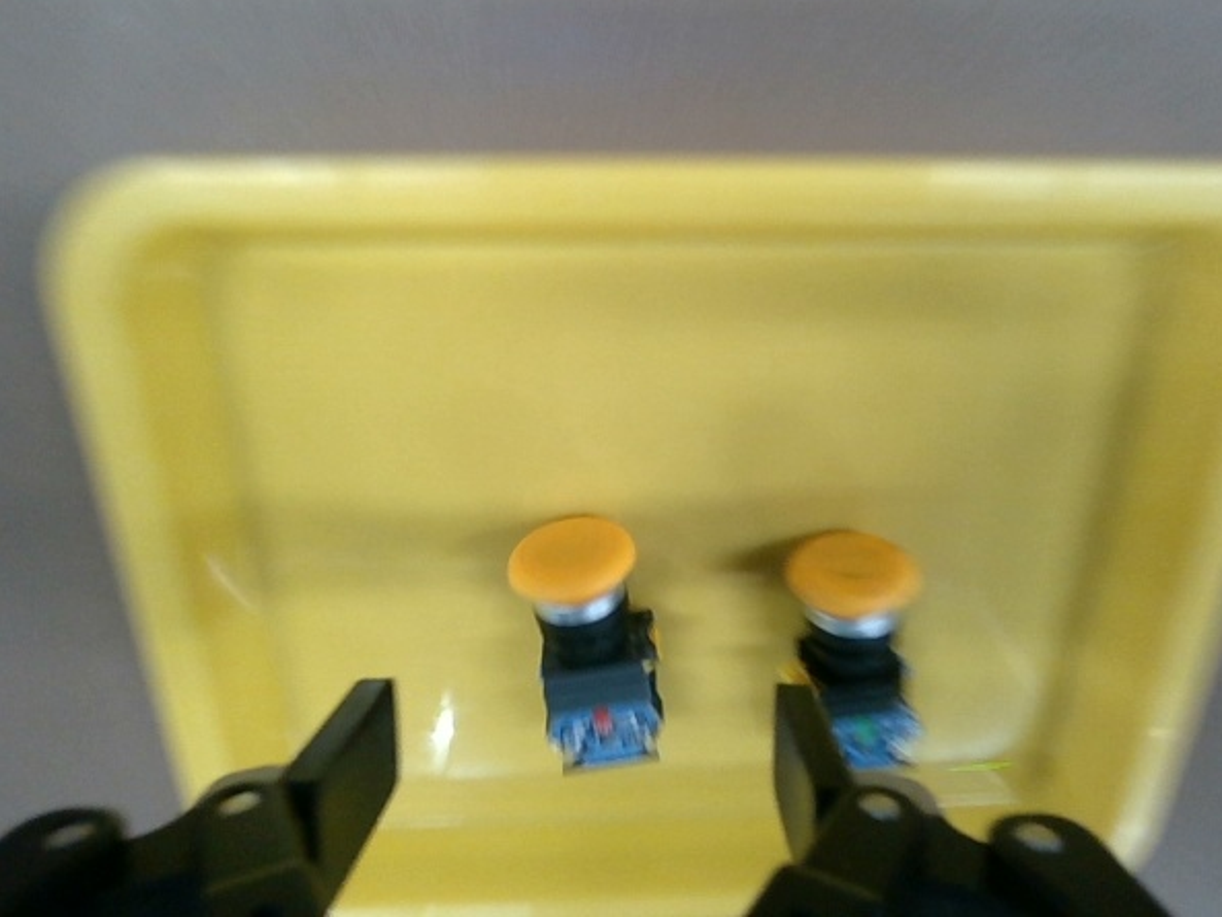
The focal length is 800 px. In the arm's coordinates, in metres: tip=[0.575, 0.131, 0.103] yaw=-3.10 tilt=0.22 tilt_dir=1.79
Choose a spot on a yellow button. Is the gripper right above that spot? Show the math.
Yellow button: pixel (569, 561)
Going straight down, the gripper lands at: (596, 532)
Offset right in the image ~ -0.008 m
Offset up in the image ~ -0.006 m
Image right, in the arm's axes = (cos(yaw), sin(yaw)) = (cos(-3.10), sin(-3.10)) = (-0.999, -0.042)
Image up, in the arm's axes = (-sin(yaw), cos(yaw)) = (0.042, -0.999)
Move = offset right * image right + offset up * image up = -0.008 * (-0.999, -0.042) + (-0.006) * (0.042, -0.999) = (0.008, 0.006) m
Goal = tip + move = (0.575, 0.131) + (0.008, 0.006) = (0.583, 0.137) m
Length of the move = sqrt(0.008**2 + 0.006**2) = 0.010 m
Lined up (within 0.02 m)? 0.010 < 0.02, so yes
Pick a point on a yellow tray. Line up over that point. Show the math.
Yellow tray: pixel (349, 371)
Going straight down, the gripper lands at: (596, 532)
Offset right in the image ~ -0.071 m
Offset up in the image ~ 0.050 m
Image right, in the arm's axes = (cos(yaw), sin(yaw)) = (cos(-3.10), sin(-3.10)) = (-0.999, -0.042)
Image up, in the arm's axes = (-sin(yaw), cos(yaw)) = (0.042, -0.999)
Move = offset right * image right + offset up * image up = -0.071 * (-0.999, -0.042) + 0.050 * (0.042, -0.999) = (0.073, -0.047) m
Goal = tip + move = (0.575, 0.131) + (0.073, -0.047) = (0.648, 0.084) m
Length of the move = sqrt(0.073**2 + (-0.047)**2) = 0.087 m
Already lined up (within 0.02 m)? 0.087 >= 0.02, so no
